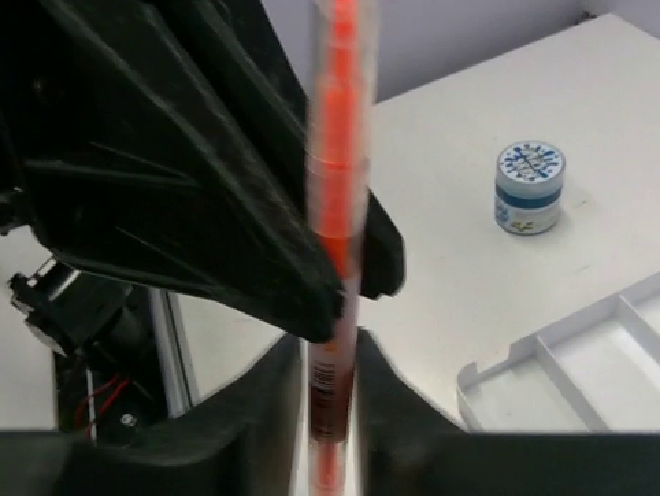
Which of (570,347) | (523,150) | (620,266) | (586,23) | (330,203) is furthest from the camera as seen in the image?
(586,23)

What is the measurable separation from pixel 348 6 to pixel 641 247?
517 mm

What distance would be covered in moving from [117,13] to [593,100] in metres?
0.675

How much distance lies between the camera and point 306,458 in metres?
0.441

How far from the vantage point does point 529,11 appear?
80.2 cm

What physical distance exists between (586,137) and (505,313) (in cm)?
26.3

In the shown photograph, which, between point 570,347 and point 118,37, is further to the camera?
point 570,347

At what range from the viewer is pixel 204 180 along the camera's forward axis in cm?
10.2

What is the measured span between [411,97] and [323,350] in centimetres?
67.8

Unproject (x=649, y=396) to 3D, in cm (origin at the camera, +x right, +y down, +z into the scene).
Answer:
(25.0, 11.6, 40.4)

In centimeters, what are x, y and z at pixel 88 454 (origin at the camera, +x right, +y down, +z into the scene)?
(-1.6, 1.4, 3.6)

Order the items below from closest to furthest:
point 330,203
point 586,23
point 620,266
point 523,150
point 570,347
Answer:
point 330,203, point 570,347, point 620,266, point 523,150, point 586,23

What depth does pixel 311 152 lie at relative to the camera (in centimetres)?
9.1

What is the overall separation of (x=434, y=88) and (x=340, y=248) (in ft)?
2.276

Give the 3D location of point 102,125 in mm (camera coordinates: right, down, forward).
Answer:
(-50, -27, 120)

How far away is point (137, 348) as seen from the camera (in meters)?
0.519

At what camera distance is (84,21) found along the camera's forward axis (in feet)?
0.321

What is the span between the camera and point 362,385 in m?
0.100

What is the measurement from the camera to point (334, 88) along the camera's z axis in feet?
0.264

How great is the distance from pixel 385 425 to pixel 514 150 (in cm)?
49.3

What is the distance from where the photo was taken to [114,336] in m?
0.494

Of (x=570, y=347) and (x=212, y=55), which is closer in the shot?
(x=212, y=55)

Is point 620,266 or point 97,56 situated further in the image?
point 620,266
